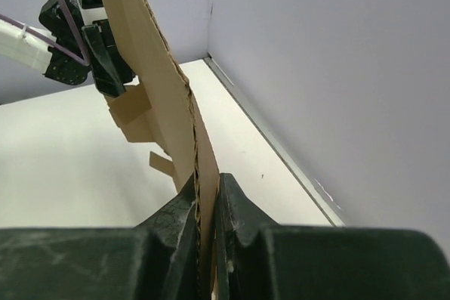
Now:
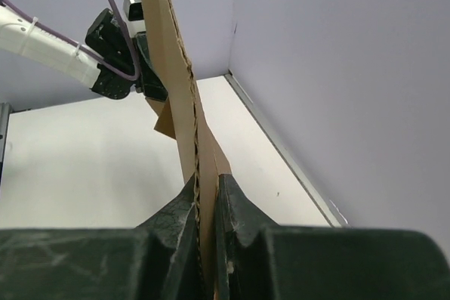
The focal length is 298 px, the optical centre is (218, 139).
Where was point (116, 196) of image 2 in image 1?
[95, 188]
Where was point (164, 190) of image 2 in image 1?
[145, 179]
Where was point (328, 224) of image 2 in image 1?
[314, 204]
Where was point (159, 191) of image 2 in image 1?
[140, 181]
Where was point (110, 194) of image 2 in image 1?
[89, 187]
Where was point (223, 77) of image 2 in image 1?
[202, 61]
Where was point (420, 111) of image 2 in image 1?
[399, 82]
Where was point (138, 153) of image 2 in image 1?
[117, 143]
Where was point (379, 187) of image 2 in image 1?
[362, 163]
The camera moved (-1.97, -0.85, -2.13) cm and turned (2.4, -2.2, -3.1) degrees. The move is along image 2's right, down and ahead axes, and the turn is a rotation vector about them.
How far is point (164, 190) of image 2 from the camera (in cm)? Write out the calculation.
In image 1: (145, 179)
Lens distortion: small
Without the rotation = (145, 179) rotated by (-2.4, 2.2, 3.1) degrees = (154, 188)
Parallax in x = 154 − 164 = -10 px
Pixels from centre = 154 − 218 = -64 px
Depth = (focal length × move right − pixels from centre × move ahead) ÷ parallax = (298 × (-1.97) − (-64) × (-2.13)) ÷ (-10) = (-587.06 − 136.32) ÷ (-10) = -723.38 ÷ (-10) = 72.3 cm
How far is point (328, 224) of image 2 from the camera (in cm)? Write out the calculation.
In image 1: (314, 204)
Lens distortion: small
Without the rotation = (314, 204) rotated by (-2.4, 2.2, 3.1) degrees = (324, 224)
Parallax in x = 324 − 328 = -4 px, too small to triangulate
Estimated depth ≈ 68.5 cm
